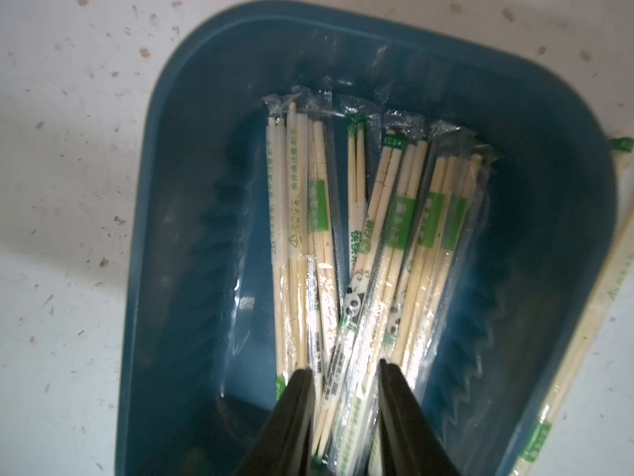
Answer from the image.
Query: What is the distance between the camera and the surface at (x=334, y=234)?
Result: Around 0.156 m
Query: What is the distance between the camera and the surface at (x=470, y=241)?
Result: Around 0.142 m
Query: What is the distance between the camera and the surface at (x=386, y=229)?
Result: Around 0.145 m
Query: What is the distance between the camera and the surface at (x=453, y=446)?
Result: Around 0.132 m
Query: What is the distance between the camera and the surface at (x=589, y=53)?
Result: Around 0.123 m
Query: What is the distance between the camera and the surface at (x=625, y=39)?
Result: Around 0.120 m
